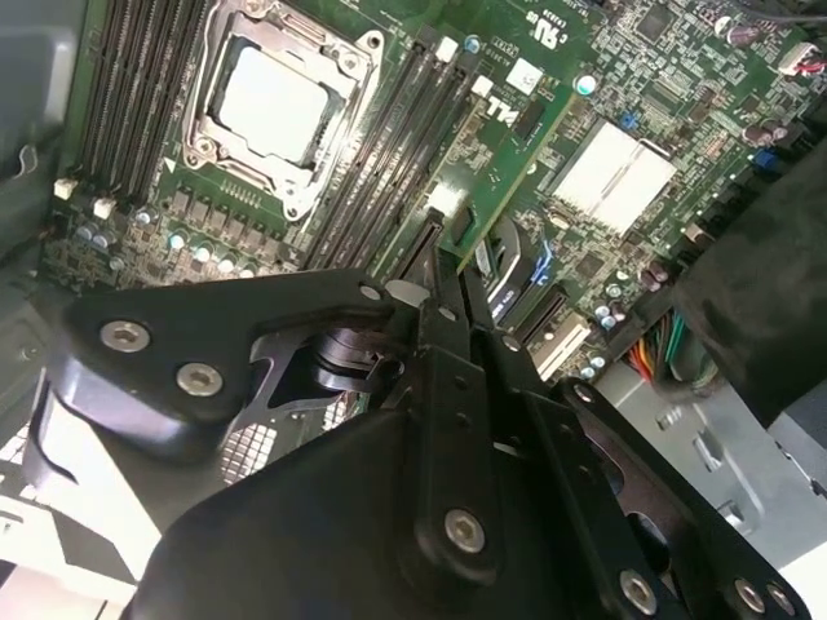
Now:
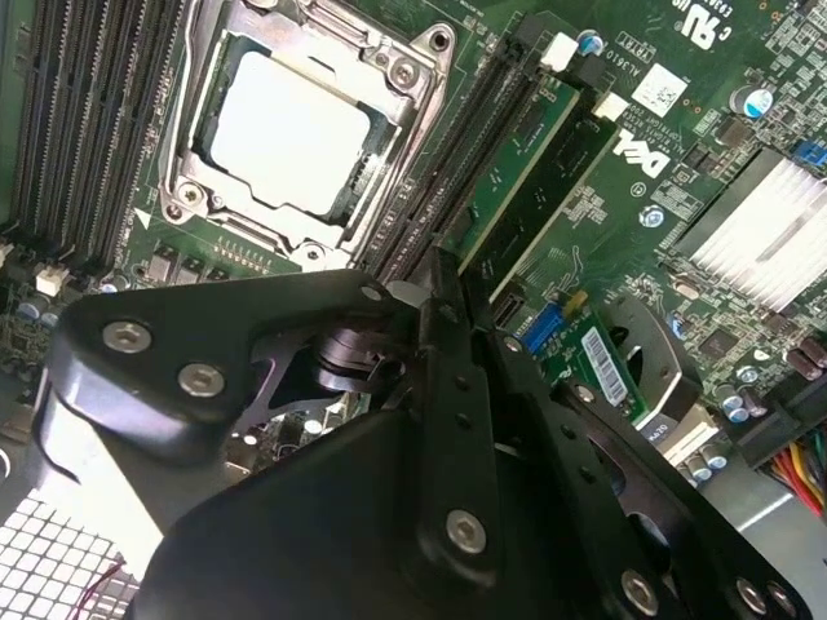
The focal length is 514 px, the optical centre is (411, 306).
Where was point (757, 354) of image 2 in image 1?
[619, 274]
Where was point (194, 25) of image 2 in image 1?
[210, 28]
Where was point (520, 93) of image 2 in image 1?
[428, 77]
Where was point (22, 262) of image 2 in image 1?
[85, 193]
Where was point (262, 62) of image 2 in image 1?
[255, 54]
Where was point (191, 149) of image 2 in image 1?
[206, 113]
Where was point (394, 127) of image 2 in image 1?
[345, 99]
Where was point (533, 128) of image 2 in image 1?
[439, 101]
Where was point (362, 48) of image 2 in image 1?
[322, 45]
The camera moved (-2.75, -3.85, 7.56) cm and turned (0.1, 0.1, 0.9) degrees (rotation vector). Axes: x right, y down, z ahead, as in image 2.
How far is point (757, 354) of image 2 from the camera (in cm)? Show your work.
In image 1: (619, 274)
Lens distortion: small
Without the rotation = (619, 274) rotated by (-0.1, -0.1, -0.9) degrees = (617, 272)
Shift in x = 617 - 757 = -140 px
Pixels from centre = 617 - 411 = 206 px
Depth = (focal length · move right - pixels from centre · move ahead) / shift = (514 · (-2.75) - 206 · 7.56) / (-140) = (-1413.5 - 1557.36) / (-140) = -2970.86 / (-140) = 21.2 cm
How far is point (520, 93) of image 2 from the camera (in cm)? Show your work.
In image 1: (428, 77)
Lens distortion: small
Without the rotation = (428, 77) rotated by (-0.1, -0.1, -0.9) degrees = (424, 78)
Shift in x = 424 - 520 = -96 px
Pixels from centre = 424 - 411 = 13 px
Depth = (focal length · move right - pixels from centre · move ahead) / shift = (514 · (-2.75) - 13 · 7.56) / (-96) = (-1413.5 - 98.28) / (-96) = -1511.78 / (-96) = 15.7 cm
